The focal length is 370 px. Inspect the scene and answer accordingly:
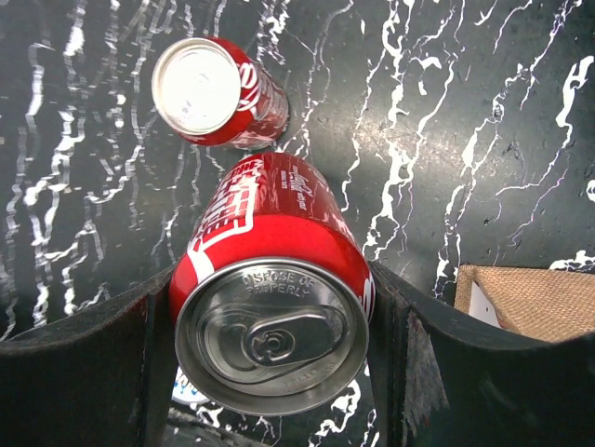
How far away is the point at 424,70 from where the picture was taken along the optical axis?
0.291m

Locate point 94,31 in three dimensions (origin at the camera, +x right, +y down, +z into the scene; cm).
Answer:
(-18.8, -18.0, 33.3)

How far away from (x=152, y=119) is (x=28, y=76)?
136mm

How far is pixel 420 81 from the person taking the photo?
11.53 inches

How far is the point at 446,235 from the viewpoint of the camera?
1.018 feet

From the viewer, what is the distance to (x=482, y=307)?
0.947 feet

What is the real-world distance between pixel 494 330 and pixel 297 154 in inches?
10.22

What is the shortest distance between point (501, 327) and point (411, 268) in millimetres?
86

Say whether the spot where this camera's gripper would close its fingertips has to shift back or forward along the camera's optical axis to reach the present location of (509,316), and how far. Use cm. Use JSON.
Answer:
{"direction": "forward", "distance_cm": 10.3}

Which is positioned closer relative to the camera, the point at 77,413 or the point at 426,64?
the point at 77,413

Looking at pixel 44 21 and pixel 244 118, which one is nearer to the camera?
pixel 244 118

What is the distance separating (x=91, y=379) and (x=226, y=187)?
0.296 ft

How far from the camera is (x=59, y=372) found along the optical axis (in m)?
0.063

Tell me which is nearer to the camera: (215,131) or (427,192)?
(215,131)

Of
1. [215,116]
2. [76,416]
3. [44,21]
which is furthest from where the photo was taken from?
[44,21]

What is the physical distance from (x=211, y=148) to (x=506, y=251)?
0.890 ft

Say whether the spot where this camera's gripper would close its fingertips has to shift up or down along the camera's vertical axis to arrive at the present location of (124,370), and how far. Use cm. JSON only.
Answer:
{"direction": "down", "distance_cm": 1.8}

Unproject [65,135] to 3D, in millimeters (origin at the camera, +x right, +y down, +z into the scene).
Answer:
(-230, -90, 357)

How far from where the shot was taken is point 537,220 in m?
0.296

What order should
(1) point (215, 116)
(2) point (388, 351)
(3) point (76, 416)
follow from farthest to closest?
(1) point (215, 116) > (2) point (388, 351) > (3) point (76, 416)

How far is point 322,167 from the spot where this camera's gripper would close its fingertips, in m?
0.186

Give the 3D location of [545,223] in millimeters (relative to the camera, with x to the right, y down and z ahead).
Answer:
(201, -2, 295)

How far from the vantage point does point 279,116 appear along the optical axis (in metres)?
0.279

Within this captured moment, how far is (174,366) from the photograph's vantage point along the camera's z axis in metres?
0.126

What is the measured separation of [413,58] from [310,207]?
0.233m

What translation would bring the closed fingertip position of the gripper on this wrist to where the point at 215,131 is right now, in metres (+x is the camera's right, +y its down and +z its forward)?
(-0.041, -0.072, 0.065)

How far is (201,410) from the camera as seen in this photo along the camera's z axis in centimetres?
38.6
